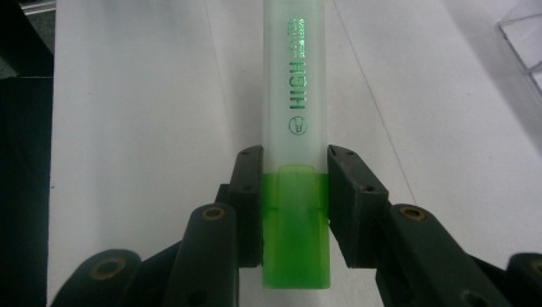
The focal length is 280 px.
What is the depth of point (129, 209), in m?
0.15
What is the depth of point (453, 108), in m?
0.17
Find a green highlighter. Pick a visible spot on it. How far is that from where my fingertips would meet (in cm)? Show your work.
Where the fingertips would meet: at (292, 174), depth ≈ 11.2 cm
Green highlighter: at (295, 233), depth ≈ 8.2 cm
Ahead = object depth - fingertip depth = 8.2 - 11.2 = -3.0 cm
Right of the fingertips ≈ -0.1 cm
Down from the fingertips ≈ 1.5 cm
Straight-line distance = √(ahead² + right² + down²) = √((-3.0)² + (-0.1)² + 1.5²) = 3.4 cm
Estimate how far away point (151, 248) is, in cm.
14.7
